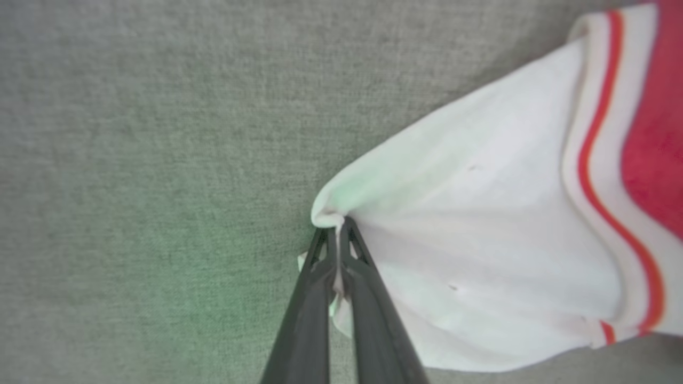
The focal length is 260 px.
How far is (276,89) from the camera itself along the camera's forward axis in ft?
0.24

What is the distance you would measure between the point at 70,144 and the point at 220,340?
0.277ft

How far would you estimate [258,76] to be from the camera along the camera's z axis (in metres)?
0.07

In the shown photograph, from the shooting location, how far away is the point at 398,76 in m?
0.07

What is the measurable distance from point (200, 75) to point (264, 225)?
0.155 ft

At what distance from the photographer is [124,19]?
63 mm

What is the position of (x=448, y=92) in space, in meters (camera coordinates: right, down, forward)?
(0.033, -0.034, 0.079)

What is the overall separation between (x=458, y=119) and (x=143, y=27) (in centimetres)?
9.1

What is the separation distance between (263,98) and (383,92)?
0.114 feet

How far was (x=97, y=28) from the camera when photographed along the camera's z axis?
0.206ft

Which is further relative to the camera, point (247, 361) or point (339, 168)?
point (247, 361)

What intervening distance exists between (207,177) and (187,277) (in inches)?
1.51

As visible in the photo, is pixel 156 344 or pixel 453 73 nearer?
pixel 453 73

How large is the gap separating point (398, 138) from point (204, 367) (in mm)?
121

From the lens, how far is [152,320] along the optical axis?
0.314 ft

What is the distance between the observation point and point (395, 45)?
0.238 ft

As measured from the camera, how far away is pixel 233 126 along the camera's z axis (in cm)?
7.5

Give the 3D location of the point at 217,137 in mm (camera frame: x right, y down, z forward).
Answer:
(-36, -19, 75)

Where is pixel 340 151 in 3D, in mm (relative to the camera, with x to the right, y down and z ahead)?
(0, -16, 81)

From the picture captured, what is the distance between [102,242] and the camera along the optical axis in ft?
0.27
